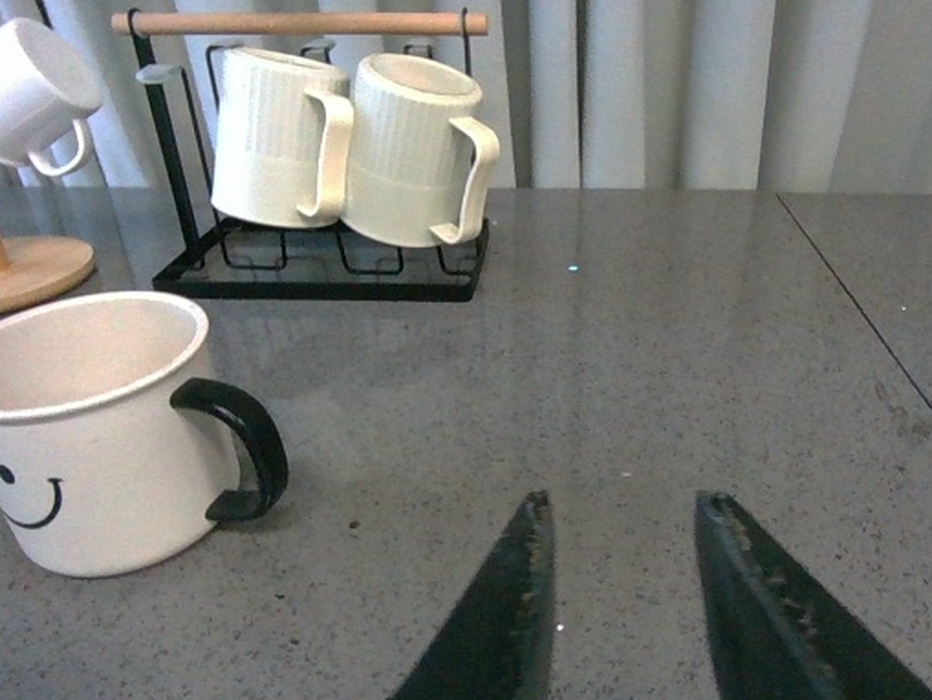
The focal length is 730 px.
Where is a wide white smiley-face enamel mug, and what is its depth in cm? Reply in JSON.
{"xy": [72, 435], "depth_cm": 25.2}
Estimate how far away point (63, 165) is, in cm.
53.4
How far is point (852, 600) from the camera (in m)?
0.284
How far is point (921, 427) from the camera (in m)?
0.380
